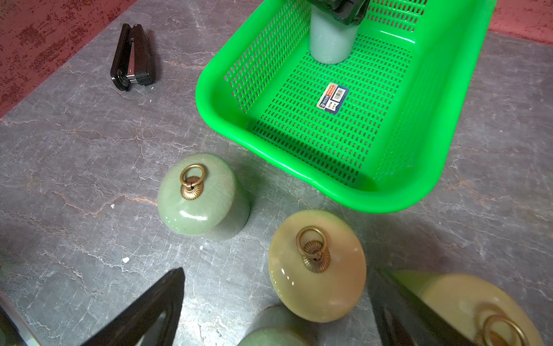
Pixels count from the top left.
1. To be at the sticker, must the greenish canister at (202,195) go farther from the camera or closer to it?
Farther
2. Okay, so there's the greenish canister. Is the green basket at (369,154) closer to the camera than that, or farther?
Farther
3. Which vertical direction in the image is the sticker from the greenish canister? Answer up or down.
Up
